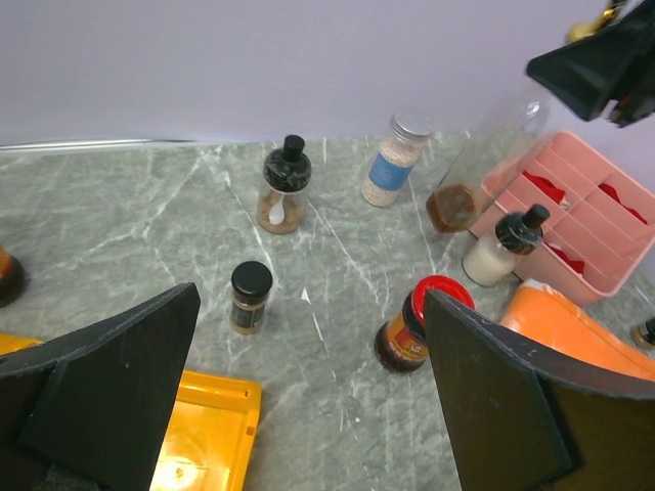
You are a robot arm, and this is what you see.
Query: Quick check: width of the small black-capped bottle @ 251,276?
Result: 3.5 cm wide.
Query: How far does the red-lidded jar @ 401,348 lie from the point of view of this shot?
Result: I'd say 43.9 cm.
